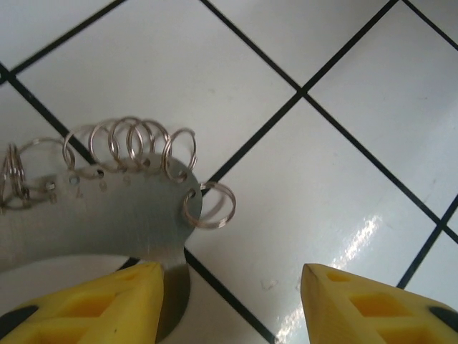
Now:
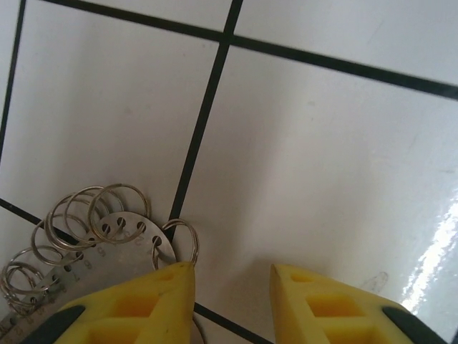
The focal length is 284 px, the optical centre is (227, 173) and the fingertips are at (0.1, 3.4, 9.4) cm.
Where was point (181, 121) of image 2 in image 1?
[249, 121]
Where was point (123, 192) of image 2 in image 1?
[177, 142]
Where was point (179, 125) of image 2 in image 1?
[247, 123]
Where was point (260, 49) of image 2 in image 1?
[319, 110]
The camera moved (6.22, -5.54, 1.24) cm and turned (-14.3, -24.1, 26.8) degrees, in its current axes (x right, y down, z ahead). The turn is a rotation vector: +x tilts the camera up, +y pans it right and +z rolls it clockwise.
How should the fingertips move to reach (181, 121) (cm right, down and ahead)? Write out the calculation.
Match in image 1: (249, 121)
Lens distortion: small
Corrected for the turn = (249, 121) rotated by (14.3, 24.1, -26.8) degrees = (333, -4)
Parallax in x = 333 - 181 = 152 px
Pixels from centre = 333 - 227 = 106 px
Depth = (focal length * move right - pixels from centre * move ahead) / parallax = (284 * 6.22 - 106 * 1.24) / 152 = (1766.48 - 131.44) / 152 = 1635.04 / 152 = 10.8 cm
Right of the camera = (x - centre x) * depth / focal length = (181 - 227) * 10.8 / 284 = -1.7 cm
Down from the camera = (y - centre y) * depth / focal length = (121 - 173) * 10.8 / 284 = -2.0 cm
From the fingertips = (right, down, depth) - fingertips = (-1.7, -2.0, 10.8) - (0.1, 3.4, 9.4) = (-1.8, -5.4, 1.4) cm
Would the fingertips close on that exact spot? no
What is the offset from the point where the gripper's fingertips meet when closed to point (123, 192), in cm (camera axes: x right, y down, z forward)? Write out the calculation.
Match in image 1: (177, 142)
Lens distortion: small
Corrected for the turn = (177, 142) rotated by (14.3, 24.1, -26.8) degrees = (268, 67)
Parallax in x = 268 - 123 = 145 px
Pixels from centre = 268 - 227 = 41 px
Depth = (focal length * move right - pixels from centre * move ahead) / parallax = (284 * 6.22 - 41 * 1.24) / 145 = (1766.48 - 50.84) / 145 = 1715.64 / 145 = 11.8 cm
Right of the camera = (x - centre x) * depth / focal length = (123 - 227) * 11.8 / 284 = -4.3 cm
Down from the camera = (y - centre y) * depth / focal length = (192 - 173) * 11.8 / 284 = 0.8 cm
From the fingertips = (right, down, depth) - fingertips = (-4.3, 0.8, 11.8) - (0.1, 3.4, 9.4) = (-4.4, -2.6, 2.4) cm
Would the fingertips close on that exact spot? no
